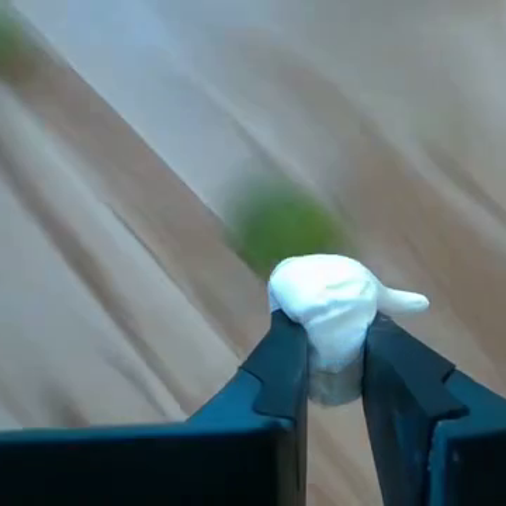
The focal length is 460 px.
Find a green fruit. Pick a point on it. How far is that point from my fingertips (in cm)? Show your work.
Where the fingertips would meet: pixel (345, 331), depth ≈ 10.9 cm
Green fruit: pixel (284, 226), depth ≈ 22.3 cm
Ahead = object depth − fingertip depth = 22.3 − 10.9 = 11.4 cm
Right of the fingertips ≈ -1.8 cm
Down from the fingertips ≈ -3.1 cm
Straight-line distance = √(ahead² + right² + down²) = √(11.4² + (-1.8)² + (-3.1)²) = 12.0 cm
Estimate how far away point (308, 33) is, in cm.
22.4
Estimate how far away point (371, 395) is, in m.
0.091
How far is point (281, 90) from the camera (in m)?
0.227
